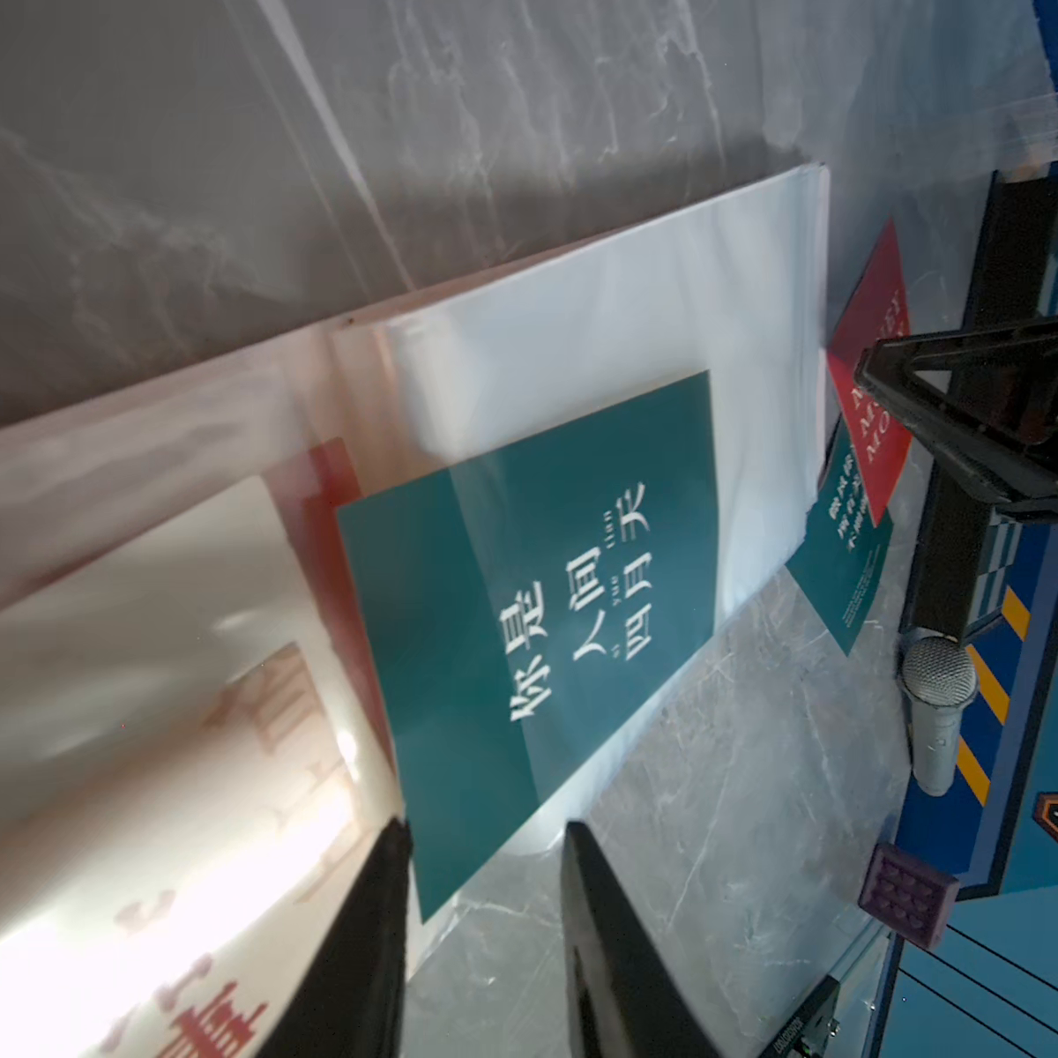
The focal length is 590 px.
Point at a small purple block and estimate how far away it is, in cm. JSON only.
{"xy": [910, 890], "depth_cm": 50.8}
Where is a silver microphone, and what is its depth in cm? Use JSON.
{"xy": [940, 677], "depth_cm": 43.7}
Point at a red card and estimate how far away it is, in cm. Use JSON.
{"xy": [875, 292], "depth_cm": 31.0}
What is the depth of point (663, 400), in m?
0.171
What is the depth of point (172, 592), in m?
0.102
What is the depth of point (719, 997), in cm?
34.6
